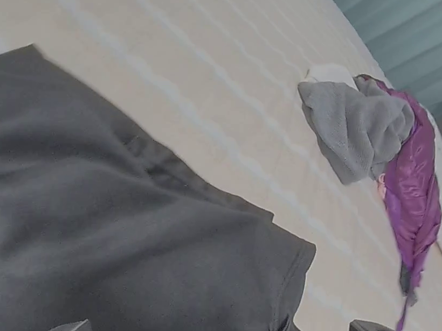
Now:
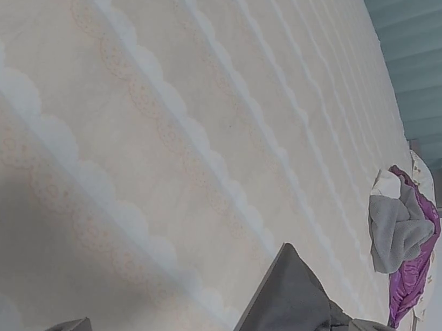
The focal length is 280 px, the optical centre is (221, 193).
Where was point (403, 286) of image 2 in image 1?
[409, 216]
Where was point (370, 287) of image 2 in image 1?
[331, 199]
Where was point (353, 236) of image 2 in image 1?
[256, 107]
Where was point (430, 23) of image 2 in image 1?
out of view
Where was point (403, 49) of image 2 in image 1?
out of view
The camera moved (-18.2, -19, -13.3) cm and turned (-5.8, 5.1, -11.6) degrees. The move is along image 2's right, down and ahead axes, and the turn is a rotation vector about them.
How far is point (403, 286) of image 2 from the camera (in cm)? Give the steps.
In image 1: (409, 216)
Lens distortion: too large to triangulate
Estimated depth ≈ 66.5 cm
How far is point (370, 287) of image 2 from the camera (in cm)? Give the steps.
In image 1: (331, 199)
Lens distortion: too large to triangulate
Estimated depth ≈ 50.0 cm
